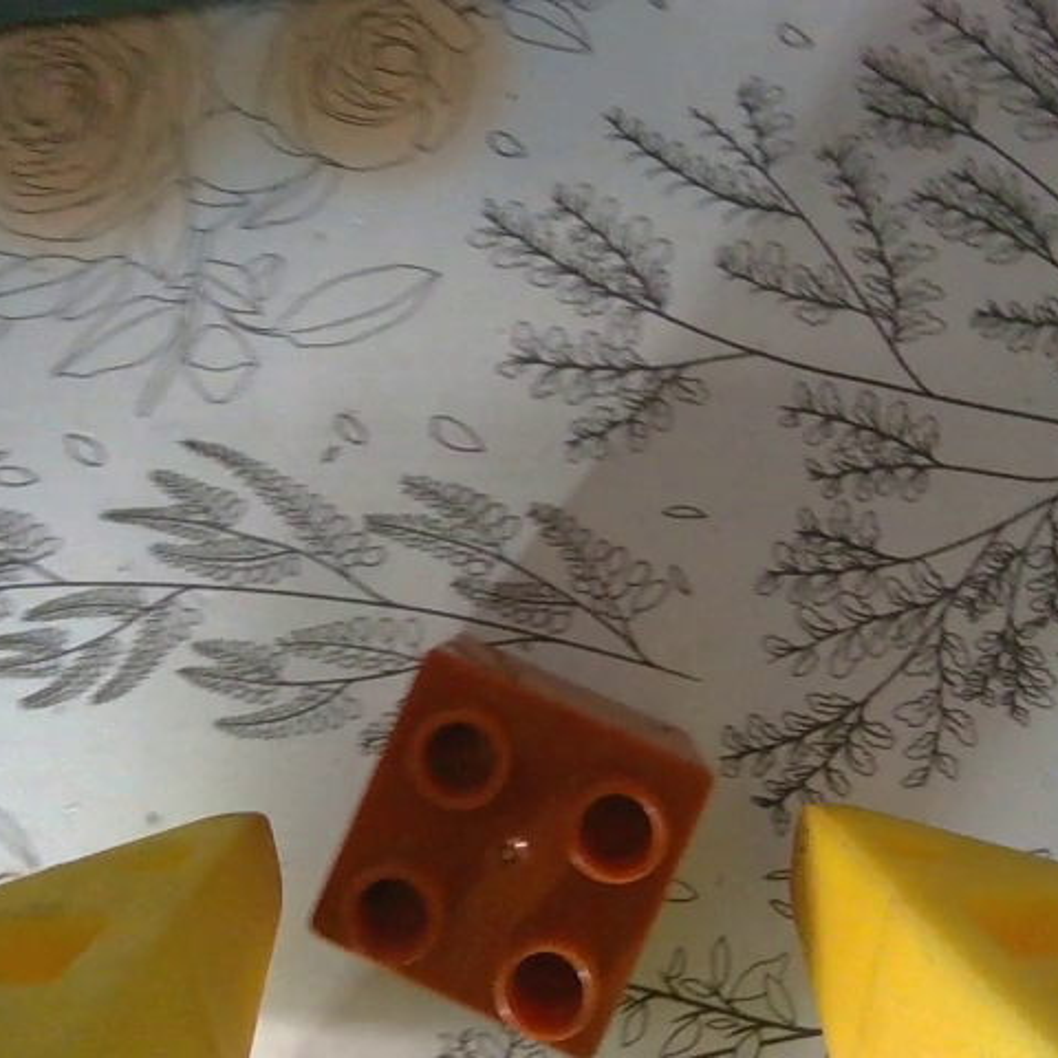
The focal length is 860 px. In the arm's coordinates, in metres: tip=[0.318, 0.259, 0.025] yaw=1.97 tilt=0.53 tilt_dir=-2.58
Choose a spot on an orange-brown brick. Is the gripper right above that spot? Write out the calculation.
Orange-brown brick: at (516, 893)
Where the gripper would land: (537, 856)
Offset right in the image ≈ -0.001 m
Offset up in the image ≈ -0.001 m
Image right, in the arm's axes = (cos(yaw), sin(yaw)) = (cos(1.97), sin(1.97)) = (-0.389, 0.921)
Image up, in the arm's axes = (-sin(yaw), cos(yaw)) = (-0.921, -0.389)
Move = offset right × image right + offset up × image up = -0.001 × (-0.389, 0.921) + (-0.001) × (-0.921, -0.389) = (0.001, -0.001) m
Target = tip + move = (0.318, 0.259) + (0.001, -0.001) = (0.319, 0.258) m
Distance to move = √(0.001² + (-0.001)²) = 0.001 m
Lined up (within 0.02 m)? 0.001 < 0.02, so yes
